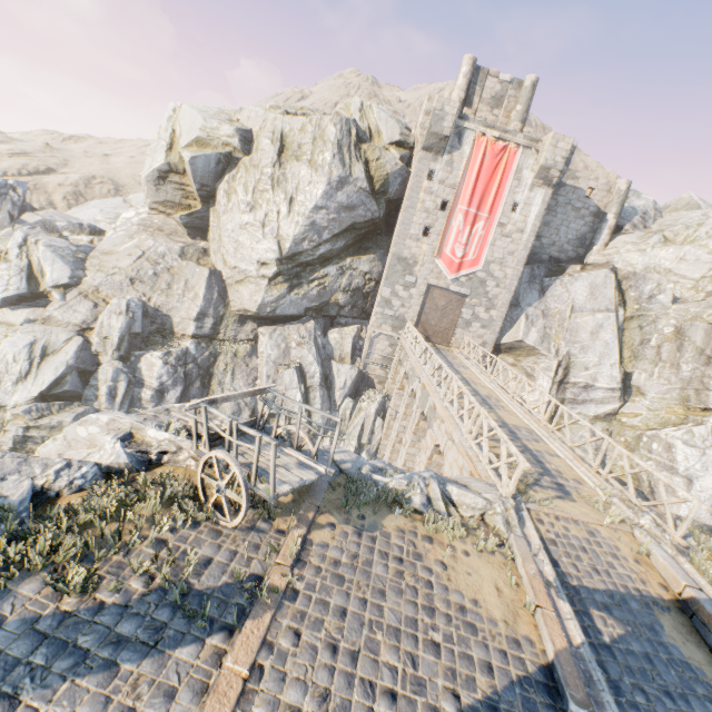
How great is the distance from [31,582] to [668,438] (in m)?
26.9

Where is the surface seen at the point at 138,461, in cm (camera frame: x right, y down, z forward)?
(-389, 188, 636)

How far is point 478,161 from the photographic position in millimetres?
22484

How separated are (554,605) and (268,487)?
5.09 meters

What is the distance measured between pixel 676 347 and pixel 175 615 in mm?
29011

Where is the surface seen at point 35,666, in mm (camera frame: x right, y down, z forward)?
(-3131, 3033, 3473)

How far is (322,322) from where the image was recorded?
26.5 metres

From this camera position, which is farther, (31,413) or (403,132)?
(403,132)

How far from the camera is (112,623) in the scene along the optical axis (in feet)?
13.1

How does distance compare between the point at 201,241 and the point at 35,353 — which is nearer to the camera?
the point at 35,353

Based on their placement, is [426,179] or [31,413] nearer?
[31,413]

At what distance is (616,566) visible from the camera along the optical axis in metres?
7.55

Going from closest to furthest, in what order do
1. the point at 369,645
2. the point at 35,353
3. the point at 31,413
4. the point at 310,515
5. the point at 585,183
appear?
the point at 369,645, the point at 310,515, the point at 31,413, the point at 35,353, the point at 585,183

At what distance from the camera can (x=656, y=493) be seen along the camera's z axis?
1988cm

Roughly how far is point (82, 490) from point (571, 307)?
94.0ft

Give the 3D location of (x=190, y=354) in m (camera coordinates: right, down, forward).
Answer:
(-10.67, -0.11, 22.98)

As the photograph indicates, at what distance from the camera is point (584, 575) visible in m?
7.12

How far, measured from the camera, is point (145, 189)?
27.1m

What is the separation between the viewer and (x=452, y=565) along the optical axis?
6137mm

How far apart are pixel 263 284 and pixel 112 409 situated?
11.5 meters

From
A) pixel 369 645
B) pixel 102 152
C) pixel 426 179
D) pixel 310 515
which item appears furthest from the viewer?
pixel 102 152

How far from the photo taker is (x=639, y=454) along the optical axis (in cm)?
2139

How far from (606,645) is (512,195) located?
24.0 meters
